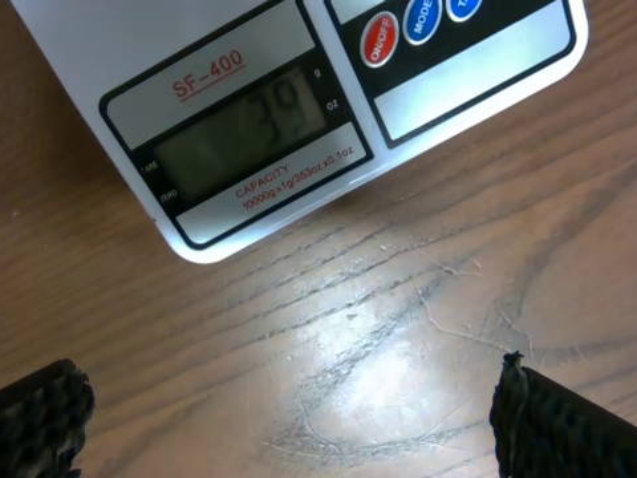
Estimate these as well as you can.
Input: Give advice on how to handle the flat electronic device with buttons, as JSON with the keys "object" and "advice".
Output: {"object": "digital scale", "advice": "Grip it gently by the edges of its body, keep it level, and avoid pressing the buttons or the display."}
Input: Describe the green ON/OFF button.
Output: The ON/OFF button is actually red, with white lettering.
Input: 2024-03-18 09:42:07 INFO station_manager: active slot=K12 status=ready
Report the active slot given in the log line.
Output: K12
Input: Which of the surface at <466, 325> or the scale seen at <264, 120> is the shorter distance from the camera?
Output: The scale seen at <264, 120>.
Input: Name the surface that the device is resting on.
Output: A brown wood-grain surface
